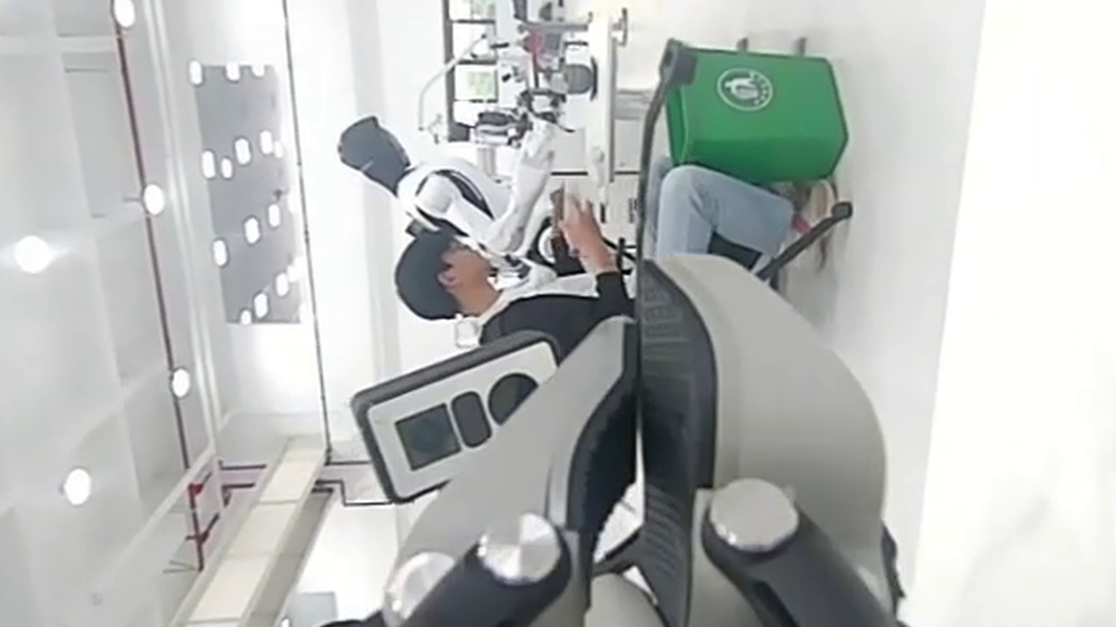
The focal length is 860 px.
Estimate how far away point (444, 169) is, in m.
2.82
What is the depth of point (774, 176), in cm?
238.1
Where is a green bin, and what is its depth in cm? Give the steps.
Location: (767, 121)
Edges: (665, 112), (845, 124)
Apparent size = sqrt((845 - 665)**2 + (124 - 112)**2) = 180 px
Actual size ~ 49.4 cm
Distance from the camera = focal length * actual size / apparent size = 860 * 49.4 / 180 = 236.0 cm
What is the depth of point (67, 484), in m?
5.87
